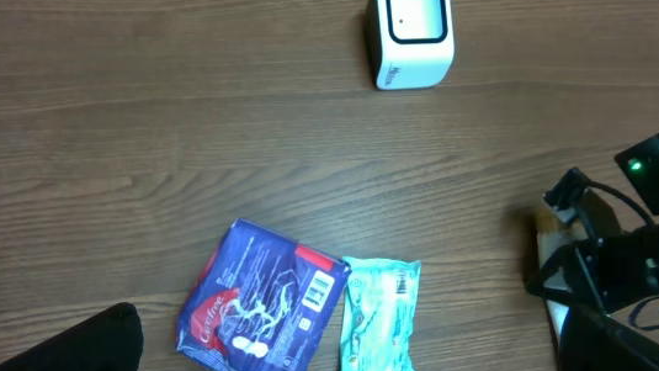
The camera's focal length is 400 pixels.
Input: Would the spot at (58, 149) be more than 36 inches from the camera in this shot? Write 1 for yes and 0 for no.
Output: 0
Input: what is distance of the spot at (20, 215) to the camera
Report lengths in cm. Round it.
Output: Depth: 40 centimeters.
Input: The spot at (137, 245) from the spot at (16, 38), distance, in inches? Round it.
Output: Approximately 11 inches.
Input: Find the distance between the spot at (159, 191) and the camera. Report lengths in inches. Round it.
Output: The camera is 17 inches from the spot at (159, 191).
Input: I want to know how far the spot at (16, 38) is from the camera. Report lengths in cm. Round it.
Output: 45 centimeters from the camera.
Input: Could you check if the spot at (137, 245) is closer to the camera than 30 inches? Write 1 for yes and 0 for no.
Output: 1
